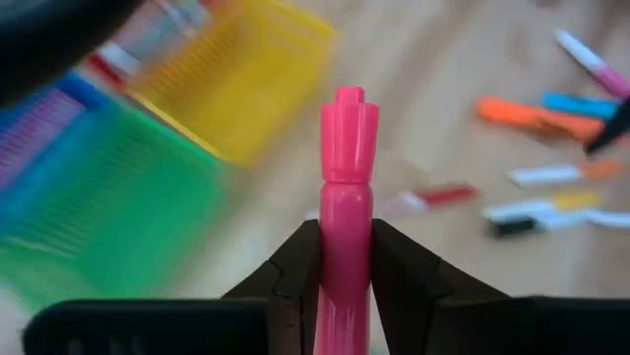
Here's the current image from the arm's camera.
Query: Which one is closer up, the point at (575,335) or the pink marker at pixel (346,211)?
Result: The point at (575,335)
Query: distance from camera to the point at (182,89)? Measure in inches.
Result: Approx. 12.0 inches
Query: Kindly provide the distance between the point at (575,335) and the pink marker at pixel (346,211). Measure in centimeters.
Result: Approx. 6.0 centimeters
